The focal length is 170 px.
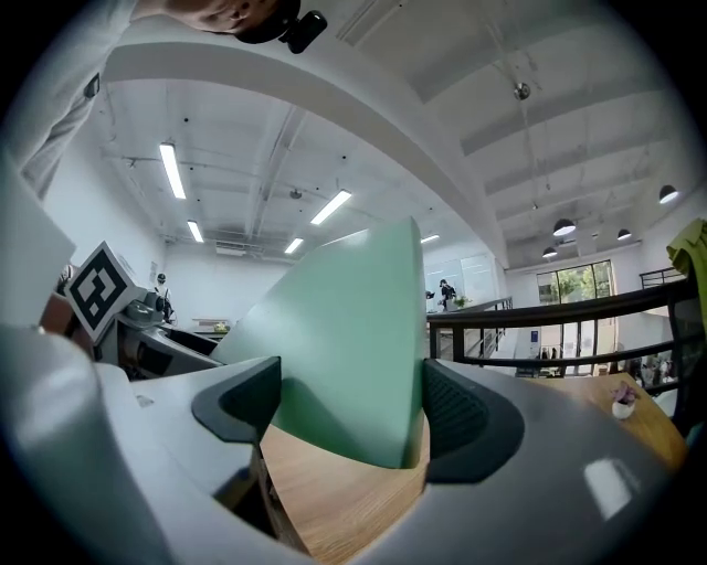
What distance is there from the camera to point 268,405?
6.9 cm

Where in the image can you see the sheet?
[354, 343]

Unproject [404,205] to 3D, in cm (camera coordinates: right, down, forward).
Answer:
(138.3, -192.5, 414.8)

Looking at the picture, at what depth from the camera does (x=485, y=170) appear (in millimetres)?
2575

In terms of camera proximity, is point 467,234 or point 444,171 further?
point 467,234

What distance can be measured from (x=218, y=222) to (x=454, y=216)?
6.788 metres

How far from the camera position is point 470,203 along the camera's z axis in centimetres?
162.7

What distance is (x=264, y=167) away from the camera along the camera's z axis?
7.640 feet

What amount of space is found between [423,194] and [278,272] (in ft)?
16.550

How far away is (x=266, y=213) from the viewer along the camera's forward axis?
396.8cm

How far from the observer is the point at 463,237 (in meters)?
4.706

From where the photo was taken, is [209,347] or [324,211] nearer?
[209,347]

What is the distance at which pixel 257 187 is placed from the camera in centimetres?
274.5

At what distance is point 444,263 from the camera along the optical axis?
5.175 metres

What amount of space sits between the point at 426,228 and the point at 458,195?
13.715 ft

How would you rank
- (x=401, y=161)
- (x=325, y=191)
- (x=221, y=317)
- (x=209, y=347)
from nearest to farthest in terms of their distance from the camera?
(x=209, y=347) → (x=401, y=161) → (x=325, y=191) → (x=221, y=317)

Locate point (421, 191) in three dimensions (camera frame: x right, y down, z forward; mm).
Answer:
(1636, -2069, 3569)

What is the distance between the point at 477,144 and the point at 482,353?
11.003 feet
